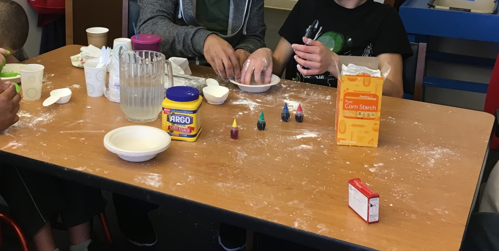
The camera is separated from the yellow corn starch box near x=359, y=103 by 1.63 meters.
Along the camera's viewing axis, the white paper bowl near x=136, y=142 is 1.61 meters out.
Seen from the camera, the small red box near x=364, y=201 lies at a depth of 1.37 meters.
